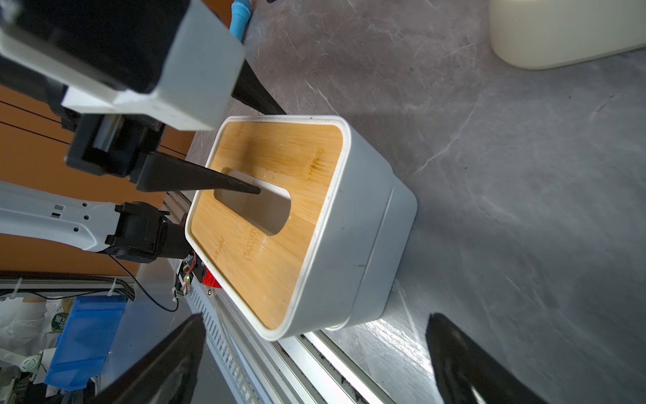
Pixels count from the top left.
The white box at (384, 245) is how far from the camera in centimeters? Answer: Approximately 17.6 cm.
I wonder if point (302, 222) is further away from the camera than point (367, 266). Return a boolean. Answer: false
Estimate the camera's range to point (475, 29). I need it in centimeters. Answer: I'd say 21.7 cm.
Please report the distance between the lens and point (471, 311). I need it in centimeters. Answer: I'd estimate 16.6 cm.
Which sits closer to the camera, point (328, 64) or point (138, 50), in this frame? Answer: Point (138, 50), it seems.
